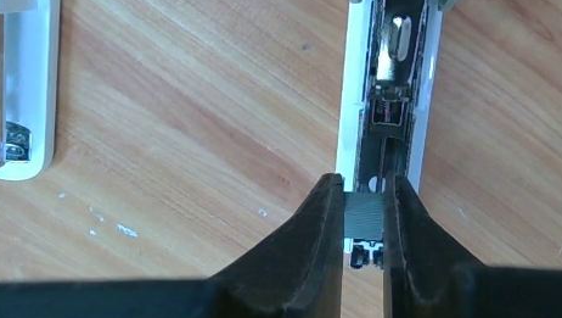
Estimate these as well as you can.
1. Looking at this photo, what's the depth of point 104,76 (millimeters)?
193mm
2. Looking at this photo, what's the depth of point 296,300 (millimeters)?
67mm
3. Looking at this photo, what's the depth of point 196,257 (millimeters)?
214mm
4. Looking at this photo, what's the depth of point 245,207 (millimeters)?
203mm
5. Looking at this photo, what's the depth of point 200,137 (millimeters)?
195mm
